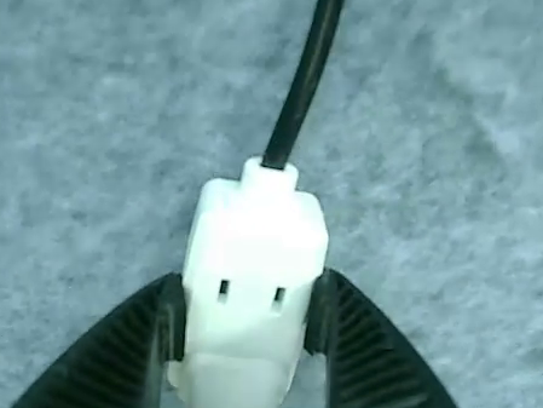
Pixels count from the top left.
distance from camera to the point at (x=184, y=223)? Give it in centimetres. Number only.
16.9
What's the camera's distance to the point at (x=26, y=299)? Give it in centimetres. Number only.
17.5
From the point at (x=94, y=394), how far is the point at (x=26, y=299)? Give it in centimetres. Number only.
9.7
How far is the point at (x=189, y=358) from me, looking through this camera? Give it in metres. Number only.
0.126
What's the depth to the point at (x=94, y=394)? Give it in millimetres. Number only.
91
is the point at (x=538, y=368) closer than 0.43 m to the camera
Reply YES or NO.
YES
